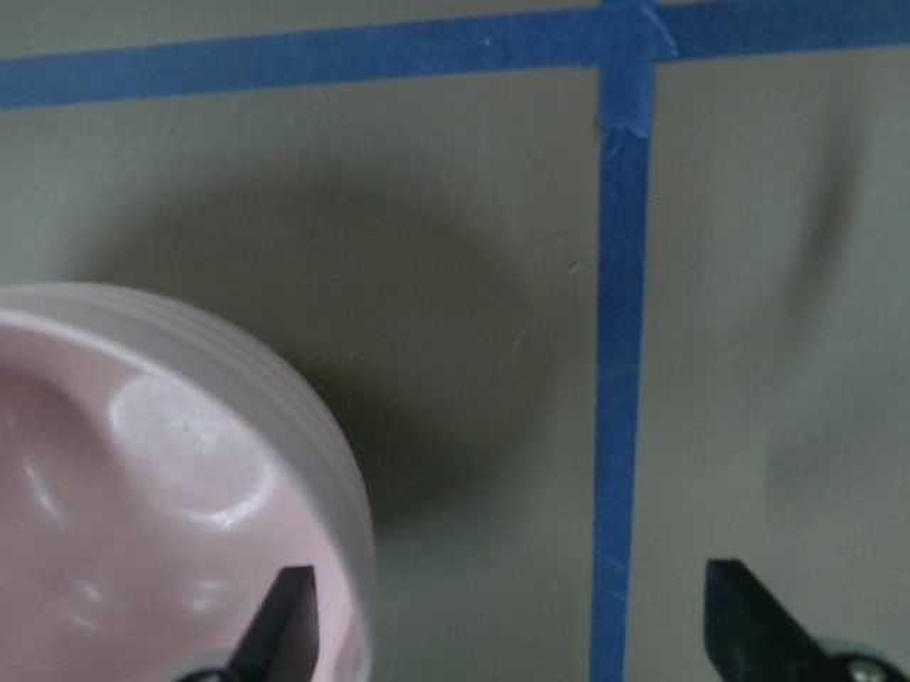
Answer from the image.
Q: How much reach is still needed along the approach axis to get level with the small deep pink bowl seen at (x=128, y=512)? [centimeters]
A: Roughly 1.6 cm.
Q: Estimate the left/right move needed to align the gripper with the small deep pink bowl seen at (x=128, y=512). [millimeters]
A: My estimate is 100 mm left.
